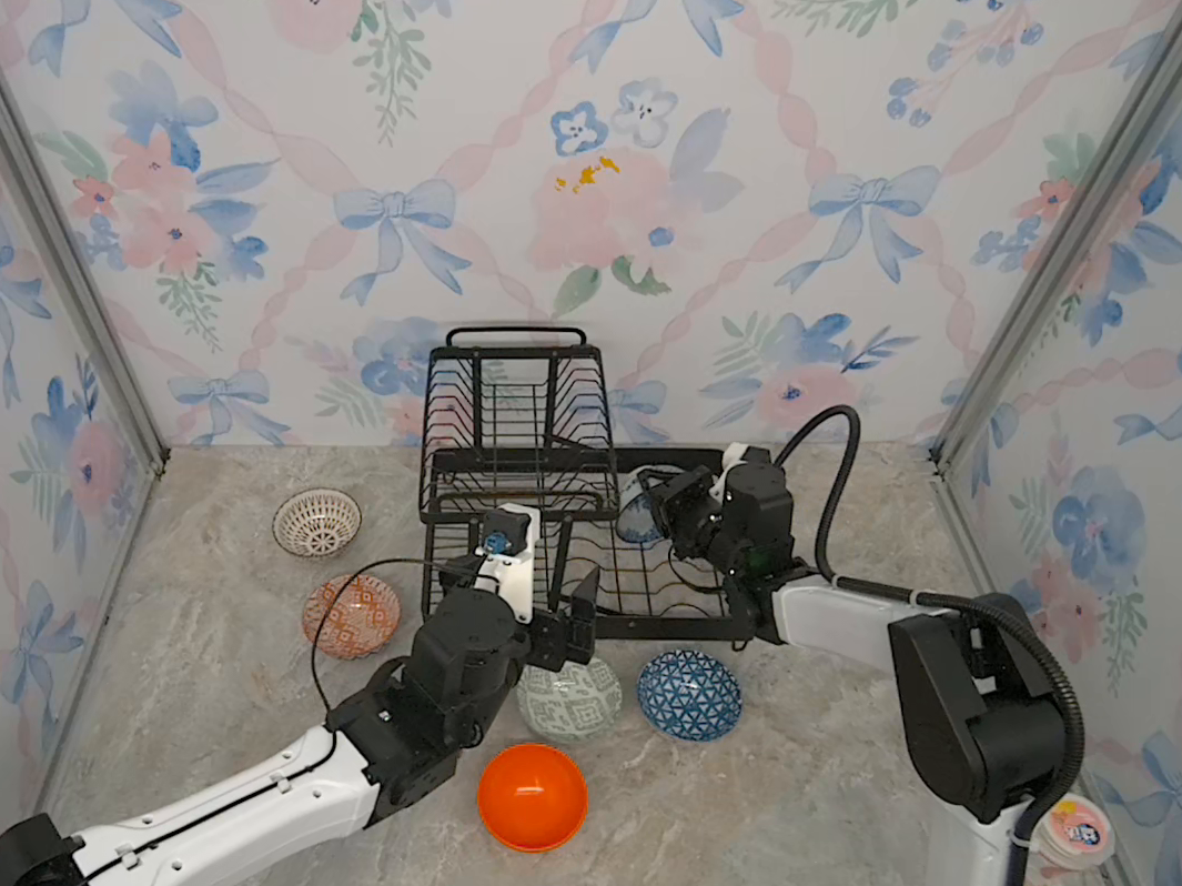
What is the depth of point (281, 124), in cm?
90.2
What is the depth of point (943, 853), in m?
0.605
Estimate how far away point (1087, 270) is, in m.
0.976
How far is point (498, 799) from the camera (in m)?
0.858
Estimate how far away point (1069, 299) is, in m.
1.000
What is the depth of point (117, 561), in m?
1.167
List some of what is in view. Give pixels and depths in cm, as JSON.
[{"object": "blue floral bowl", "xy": [637, 511], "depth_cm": 97.4}, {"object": "black wire dish rack", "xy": [522, 420], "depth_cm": 98.6}, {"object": "red patterned bowl", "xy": [350, 615], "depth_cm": 103.2}, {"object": "white lattice bowl", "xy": [320, 522], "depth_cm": 111.6}, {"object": "dark blue patterned bowl", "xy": [691, 696], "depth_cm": 96.3}, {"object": "green patterned bowl", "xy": [577, 702], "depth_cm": 96.0}]
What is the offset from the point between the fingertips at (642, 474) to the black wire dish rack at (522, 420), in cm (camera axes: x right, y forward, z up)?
-14.2, 0.2, 6.5
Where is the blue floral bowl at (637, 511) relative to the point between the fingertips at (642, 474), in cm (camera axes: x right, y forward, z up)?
-0.7, -1.0, -4.4
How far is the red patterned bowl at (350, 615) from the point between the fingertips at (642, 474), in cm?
39.8
